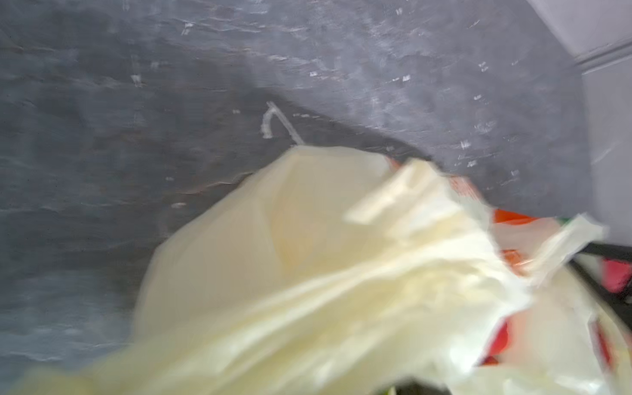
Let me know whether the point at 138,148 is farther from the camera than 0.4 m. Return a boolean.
False
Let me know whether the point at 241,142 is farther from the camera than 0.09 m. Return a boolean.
True
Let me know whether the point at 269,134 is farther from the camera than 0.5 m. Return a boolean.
False
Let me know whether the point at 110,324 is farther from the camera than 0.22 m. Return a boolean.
False
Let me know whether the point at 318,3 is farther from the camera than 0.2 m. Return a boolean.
True
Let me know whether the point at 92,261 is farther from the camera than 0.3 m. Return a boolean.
False
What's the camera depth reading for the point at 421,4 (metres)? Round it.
0.31
